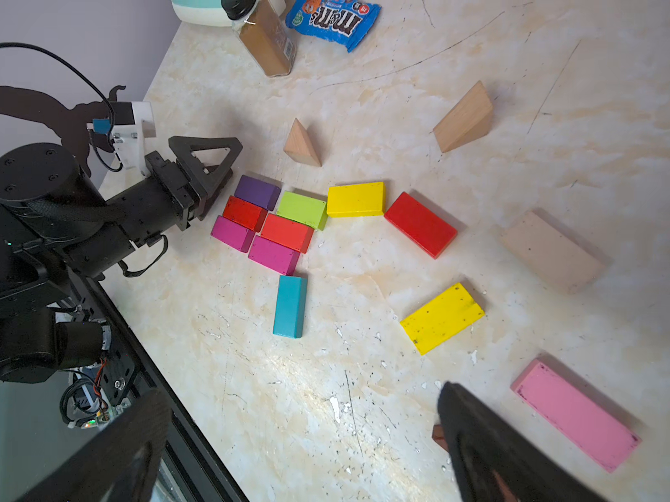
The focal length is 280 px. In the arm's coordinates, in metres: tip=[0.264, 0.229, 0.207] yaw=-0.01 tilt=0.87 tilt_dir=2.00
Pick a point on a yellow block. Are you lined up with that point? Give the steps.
Yellow block: pixel (453, 309)
Where the gripper would land, going straight down: (398, 361)
Offset right in the picture: about 0.051 m
Offset up in the picture: about 0.041 m
Picture right, in the arm's axes = (cos(yaw), sin(yaw)) = (cos(-0.01), sin(-0.01)) = (1.000, -0.010)
Picture up, in the arm's axes = (-sin(yaw), cos(yaw)) = (0.010, 1.000)
Move = offset right * picture right + offset up * picture up = 0.051 * (1.000, -0.010) + 0.041 * (0.010, 1.000) = (0.051, 0.040) m
Target = tip + move = (0.264, 0.229) + (0.051, 0.040) = (0.315, 0.269) m
Length of the move = sqrt(0.051^2 + 0.040^2) = 0.065 m
Lined up (within 0.02 m)? 0.065 >= 0.02, so no
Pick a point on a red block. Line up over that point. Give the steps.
Red block: pixel (419, 224)
Where the gripper would land, going straight down: (398, 361)
Offset right in the picture: about 0.033 m
Offset up in the picture: about 0.114 m
Picture right, in the arm's axes = (cos(yaw), sin(yaw)) = (cos(-0.01), sin(-0.01)) = (1.000, -0.010)
Picture up, in the arm's axes = (-sin(yaw), cos(yaw)) = (0.010, 1.000)
Move = offset right * picture right + offset up * picture up = 0.033 * (1.000, -0.010) + 0.114 * (0.010, 1.000) = (0.034, 0.114) m
Target = tip + move = (0.264, 0.229) + (0.034, 0.114) = (0.298, 0.343) m
Length of the move = sqrt(0.034^2 + 0.114^2) = 0.119 m
Already lined up (within 0.02 m)? 0.119 >= 0.02, so no
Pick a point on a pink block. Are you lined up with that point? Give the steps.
Pink block: pixel (593, 429)
Where the gripper would land, going straight down: (398, 361)
Offset right in the picture: about 0.123 m
Offset up in the picture: about -0.035 m
Picture right, in the arm's axes = (cos(yaw), sin(yaw)) = (cos(-0.01), sin(-0.01)) = (1.000, -0.010)
Picture up, in the arm's axes = (-sin(yaw), cos(yaw)) = (0.010, 1.000)
Move = offset right * picture right + offset up * picture up = 0.123 * (1.000, -0.010) + (-0.035) * (0.010, 1.000) = (0.123, -0.036) m
Target = tip + move = (0.264, 0.229) + (0.123, -0.036) = (0.387, 0.193) m
Length of the move = sqrt(0.123^2 + (-0.036)^2) = 0.128 m
Lined up (within 0.02 m)? 0.128 >= 0.02, so no
